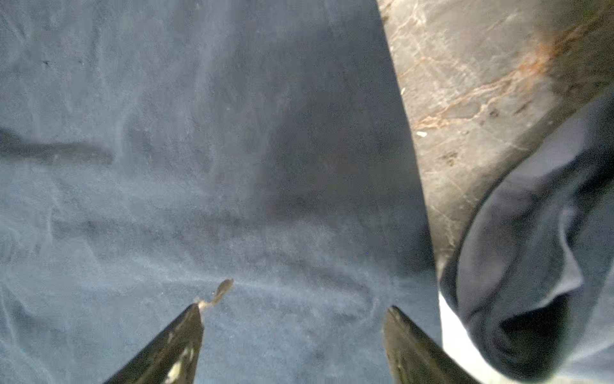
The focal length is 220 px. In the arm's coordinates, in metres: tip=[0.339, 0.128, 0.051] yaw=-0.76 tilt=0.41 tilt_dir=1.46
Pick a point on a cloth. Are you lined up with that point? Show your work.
Cloth: pixel (208, 151)
Spot straight below the gripper: (310, 269)
Error right in the picture ≈ -0.063 m
Error up in the picture ≈ 0.067 m
Picture right, in the arm's axes = (cos(yaw), sin(yaw)) = (cos(-0.76), sin(-0.76)) = (0.725, -0.689)
Picture up, in the arm's axes = (-sin(yaw), cos(yaw)) = (0.689, 0.725)
Move = error right × picture right + error up × picture up = -0.063 × (0.725, -0.689) + 0.067 × (0.689, 0.725) = (0.000, 0.092) m
Goal = tip + move = (0.339, 0.128) + (0.000, 0.092) = (0.339, 0.220) m
Distance to move = √(0.000² + 0.092²) = 0.092 m
Lined up (within 0.02 m)? 0.092 ≥ 0.02, so no
